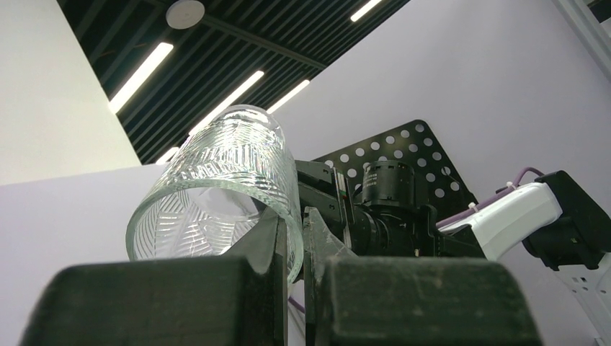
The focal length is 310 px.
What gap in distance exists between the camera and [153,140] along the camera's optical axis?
328.3 cm

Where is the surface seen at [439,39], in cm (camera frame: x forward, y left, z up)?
(79.3, -34.5, 34.5)

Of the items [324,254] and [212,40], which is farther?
[212,40]

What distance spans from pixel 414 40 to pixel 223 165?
845mm

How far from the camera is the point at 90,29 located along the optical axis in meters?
1.89

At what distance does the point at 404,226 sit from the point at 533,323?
311mm

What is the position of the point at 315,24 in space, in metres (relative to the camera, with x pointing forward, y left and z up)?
(3.057, -0.103, 1.474)

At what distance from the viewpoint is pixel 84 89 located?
40.21 inches

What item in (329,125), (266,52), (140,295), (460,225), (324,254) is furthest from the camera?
(266,52)

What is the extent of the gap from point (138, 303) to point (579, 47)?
0.94 meters

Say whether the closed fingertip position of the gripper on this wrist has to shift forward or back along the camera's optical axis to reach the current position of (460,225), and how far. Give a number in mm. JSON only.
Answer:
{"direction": "forward", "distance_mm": 214}

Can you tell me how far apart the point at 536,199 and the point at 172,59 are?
2.54 metres

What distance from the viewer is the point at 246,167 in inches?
4.82

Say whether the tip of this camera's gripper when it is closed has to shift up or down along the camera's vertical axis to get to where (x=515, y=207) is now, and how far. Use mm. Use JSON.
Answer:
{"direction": "down", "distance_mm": 25}

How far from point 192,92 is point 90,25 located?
1.09m

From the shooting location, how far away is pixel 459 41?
0.78 metres

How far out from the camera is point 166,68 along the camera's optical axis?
7.942 feet

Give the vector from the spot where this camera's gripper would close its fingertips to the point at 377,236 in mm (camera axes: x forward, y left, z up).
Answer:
(144, -71, -41)

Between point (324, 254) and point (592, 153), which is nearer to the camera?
point (324, 254)

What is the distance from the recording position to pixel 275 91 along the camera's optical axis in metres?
3.91

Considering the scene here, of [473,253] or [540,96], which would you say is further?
[540,96]

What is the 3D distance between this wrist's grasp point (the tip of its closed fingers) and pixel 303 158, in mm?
824

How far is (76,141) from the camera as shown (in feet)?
2.94

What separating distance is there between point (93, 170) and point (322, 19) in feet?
8.98

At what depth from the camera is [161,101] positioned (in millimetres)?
2763

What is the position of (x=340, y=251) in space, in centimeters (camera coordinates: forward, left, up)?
(8.8, -1.0, -2.2)

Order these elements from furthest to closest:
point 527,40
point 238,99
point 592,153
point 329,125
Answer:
point 238,99 > point 329,125 > point 527,40 > point 592,153
